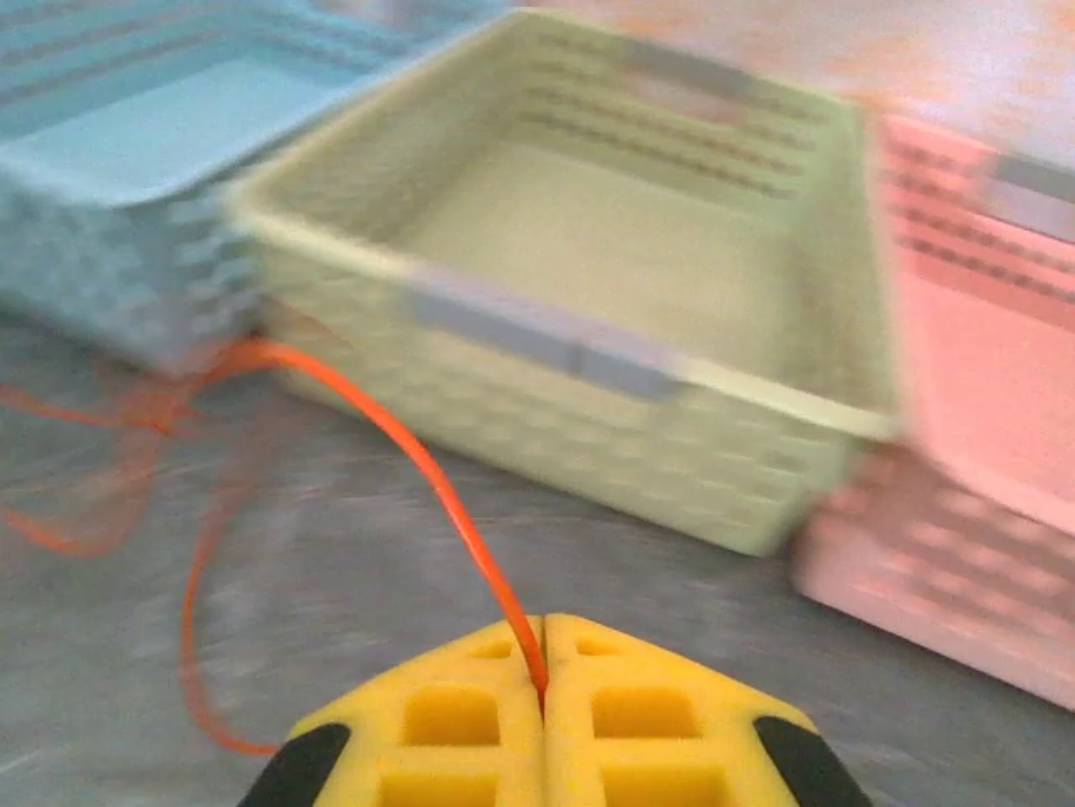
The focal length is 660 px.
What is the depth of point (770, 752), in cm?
5.8
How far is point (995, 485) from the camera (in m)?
0.159
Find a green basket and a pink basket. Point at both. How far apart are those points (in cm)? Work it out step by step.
Green basket: at (610, 293), depth ≈ 33.5 cm
Pink basket: at (983, 281), depth ≈ 39.2 cm
Offset across the image ≈ 23.2 cm
Depth offset = 39.2 − 33.5 = 5.7 cm
Straight-line distance = √(offset across the image² + depth offset²) = √(23.2² + 5.7²) = 23.9 cm
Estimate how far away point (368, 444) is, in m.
0.245
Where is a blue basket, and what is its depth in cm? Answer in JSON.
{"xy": [136, 101], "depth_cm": 38.9}
